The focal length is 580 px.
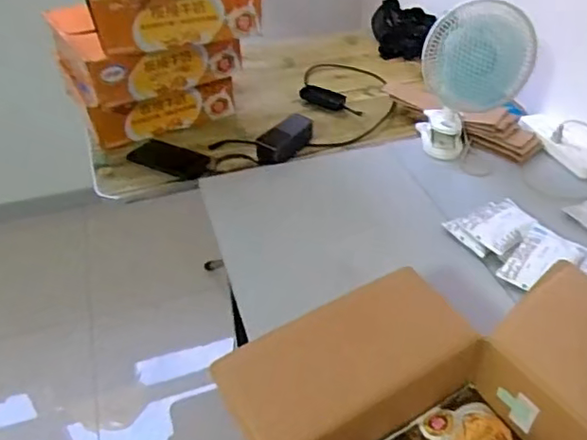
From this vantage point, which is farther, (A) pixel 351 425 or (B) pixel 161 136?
(B) pixel 161 136

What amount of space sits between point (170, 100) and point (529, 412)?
910mm

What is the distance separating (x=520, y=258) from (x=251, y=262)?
0.45 m

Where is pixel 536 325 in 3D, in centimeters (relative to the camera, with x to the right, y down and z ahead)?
(28.4, 12.4, 65.7)

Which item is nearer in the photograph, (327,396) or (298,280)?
(327,396)

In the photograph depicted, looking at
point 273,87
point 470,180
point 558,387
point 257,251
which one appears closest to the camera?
point 558,387

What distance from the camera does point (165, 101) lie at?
1.23 meters

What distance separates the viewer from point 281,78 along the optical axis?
152.7cm

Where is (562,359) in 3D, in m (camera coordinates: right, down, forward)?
(0.306, 0.158, 0.637)

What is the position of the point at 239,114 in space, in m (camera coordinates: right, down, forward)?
(-0.120, -0.237, 1.320)

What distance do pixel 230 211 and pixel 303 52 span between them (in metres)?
0.72

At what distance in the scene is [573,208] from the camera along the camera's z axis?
1039 mm

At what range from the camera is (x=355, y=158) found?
46.04 inches

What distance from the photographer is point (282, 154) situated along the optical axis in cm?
117.2

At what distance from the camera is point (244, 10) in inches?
42.83

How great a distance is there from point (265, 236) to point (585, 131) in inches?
28.45

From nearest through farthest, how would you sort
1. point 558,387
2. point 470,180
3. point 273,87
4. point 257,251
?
point 558,387 → point 257,251 → point 470,180 → point 273,87

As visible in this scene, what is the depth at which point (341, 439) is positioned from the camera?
638mm

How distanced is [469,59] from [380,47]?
0.50m

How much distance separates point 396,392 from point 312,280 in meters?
0.37

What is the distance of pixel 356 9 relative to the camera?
2.06m

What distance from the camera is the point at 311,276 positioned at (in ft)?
3.32

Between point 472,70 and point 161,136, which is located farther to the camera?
point 161,136
